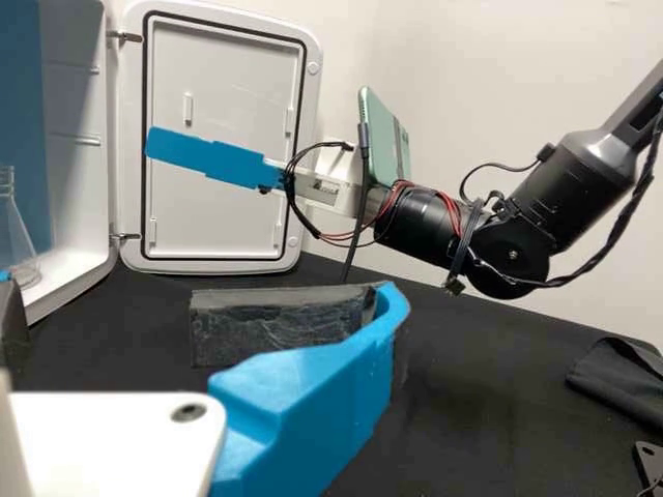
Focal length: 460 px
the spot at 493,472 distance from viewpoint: 40.2 centimetres.
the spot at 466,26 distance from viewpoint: 69.5 centimetres.
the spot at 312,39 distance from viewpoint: 65.1 centimetres.
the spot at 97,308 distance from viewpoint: 57.4 centimetres.
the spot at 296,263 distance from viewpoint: 81.2 centimetres.
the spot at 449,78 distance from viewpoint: 72.2 centimetres.
